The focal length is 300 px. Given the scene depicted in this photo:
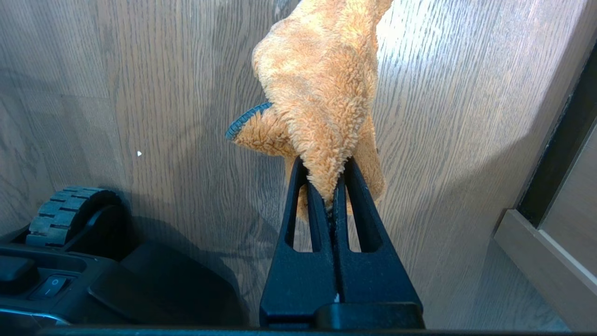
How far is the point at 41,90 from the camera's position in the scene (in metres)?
0.435

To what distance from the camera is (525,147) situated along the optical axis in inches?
17.15

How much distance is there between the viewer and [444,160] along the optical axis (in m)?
0.450

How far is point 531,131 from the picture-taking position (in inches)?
16.78

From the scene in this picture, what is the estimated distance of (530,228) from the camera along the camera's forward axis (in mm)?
422

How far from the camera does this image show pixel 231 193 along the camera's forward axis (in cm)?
48.8

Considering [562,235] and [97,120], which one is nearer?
[562,235]

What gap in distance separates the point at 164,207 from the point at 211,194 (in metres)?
0.090

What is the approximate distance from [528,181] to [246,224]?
0.456 metres

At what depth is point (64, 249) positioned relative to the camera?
37.3 cm

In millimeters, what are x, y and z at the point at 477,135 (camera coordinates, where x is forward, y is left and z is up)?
(432, -265, 47)

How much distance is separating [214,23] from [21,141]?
37.0 centimetres

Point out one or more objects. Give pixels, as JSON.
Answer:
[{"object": "cloth", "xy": [322, 94]}]

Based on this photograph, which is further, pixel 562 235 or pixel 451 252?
pixel 451 252

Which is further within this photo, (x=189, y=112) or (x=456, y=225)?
(x=456, y=225)

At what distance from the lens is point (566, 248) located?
0.374 metres

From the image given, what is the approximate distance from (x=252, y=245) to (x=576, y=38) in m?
0.554

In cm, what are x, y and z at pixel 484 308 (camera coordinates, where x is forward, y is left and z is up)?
(57.0, -36.8, -27.5)
